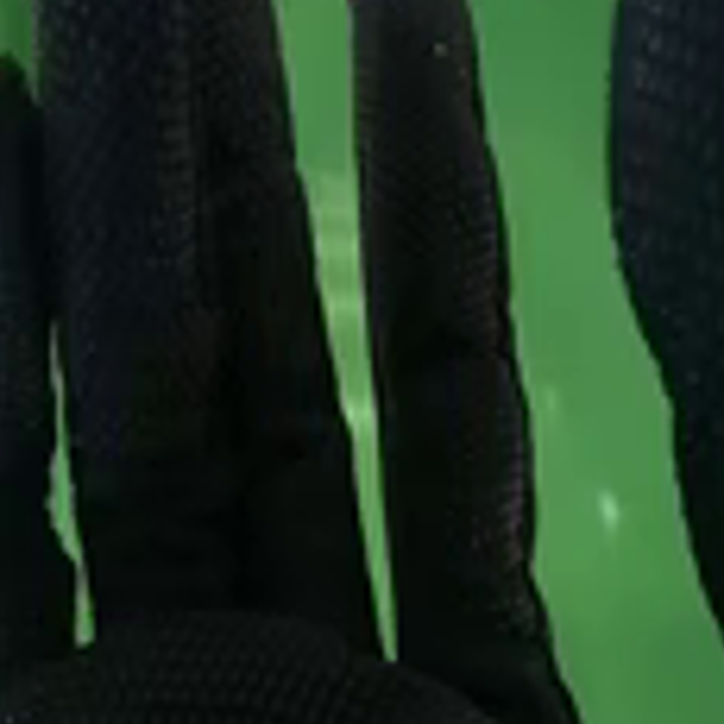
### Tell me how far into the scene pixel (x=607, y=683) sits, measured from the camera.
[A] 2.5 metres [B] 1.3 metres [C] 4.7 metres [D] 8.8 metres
B

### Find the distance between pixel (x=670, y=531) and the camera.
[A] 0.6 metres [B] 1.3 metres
B

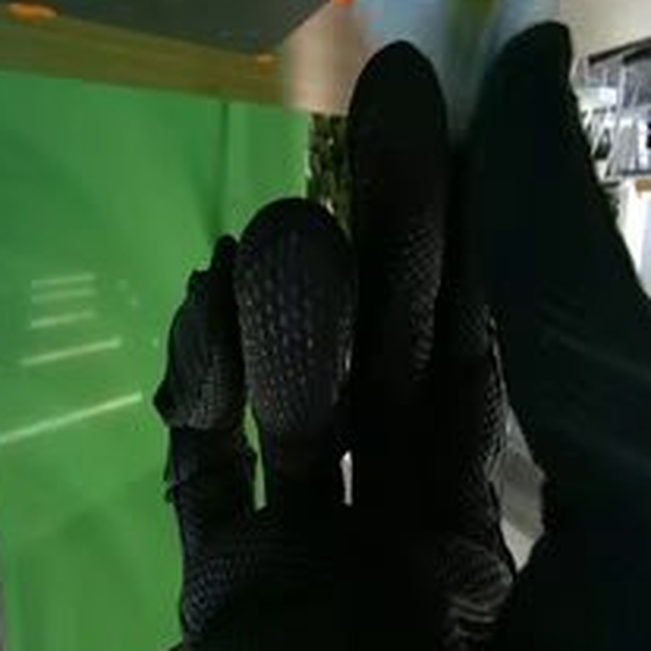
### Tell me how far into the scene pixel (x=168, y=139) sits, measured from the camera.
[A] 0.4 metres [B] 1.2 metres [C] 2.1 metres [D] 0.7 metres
B

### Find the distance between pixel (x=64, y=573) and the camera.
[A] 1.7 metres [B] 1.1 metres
B

